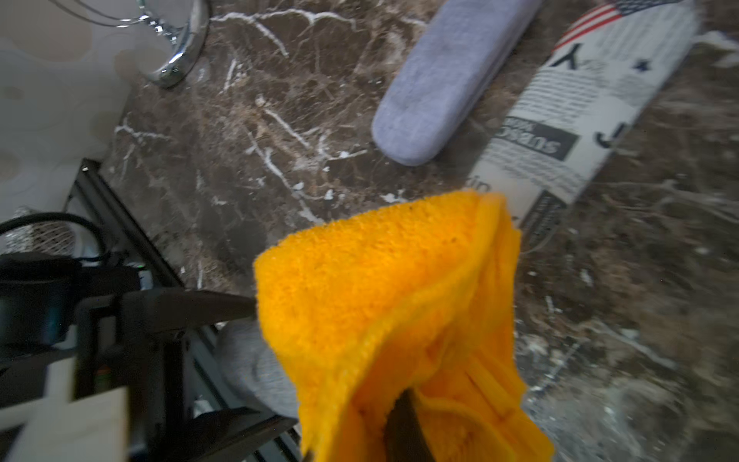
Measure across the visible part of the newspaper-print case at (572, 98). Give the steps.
Actual size ≈ 6.1 cm
Endpoints: (536, 72), (623, 136)
Size in pixels = √((623 − 536)² + (136 − 72)²) = 108 px
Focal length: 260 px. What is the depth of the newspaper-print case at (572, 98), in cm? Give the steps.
Distance = focal length × actual size / size in pixels = 260 × 6.1 / 108 = 14.7 cm
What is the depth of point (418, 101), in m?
0.187
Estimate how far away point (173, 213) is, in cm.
35.3
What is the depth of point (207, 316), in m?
0.143
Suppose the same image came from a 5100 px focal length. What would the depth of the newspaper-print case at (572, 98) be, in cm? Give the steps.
Distance = focal length × actual size / size in pixels = 5100 × 6.1 / 108 = 288.1 cm
